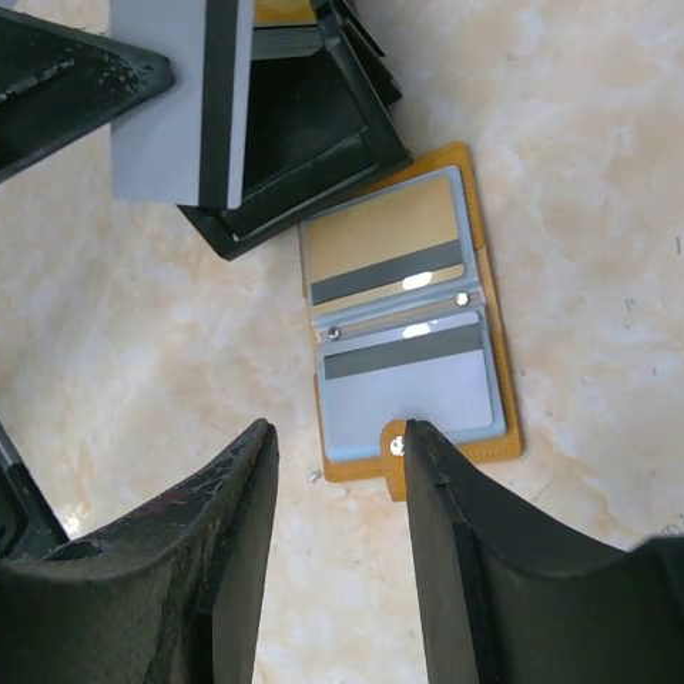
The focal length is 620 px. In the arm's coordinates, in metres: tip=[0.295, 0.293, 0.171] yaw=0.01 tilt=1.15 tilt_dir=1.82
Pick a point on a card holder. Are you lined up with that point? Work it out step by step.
Card holder: at (411, 356)
Where the gripper would land if lowered straight down: (500, 457)
Offset right in the picture ≈ -0.041 m
Offset up in the picture ≈ 0.049 m
Picture right, in the arm's axes = (cos(yaw), sin(yaw)) = (cos(0.01), sin(0.01)) = (1.000, 0.010)
Picture up, in the arm's axes = (-sin(yaw), cos(yaw)) = (-0.010, 1.000)
Move = offset right × picture right + offset up × picture up = -0.041 × (1.000, 0.010) + 0.049 × (-0.010, 1.000) = (-0.041, 0.049) m
New position = tip + move = (0.295, 0.293) + (-0.041, 0.049) = (0.254, 0.342) m
Length of the move = √((-0.041)² + 0.049²) = 0.064 m
Lined up (within 0.02 m)? 0.064 ≥ 0.02, so no
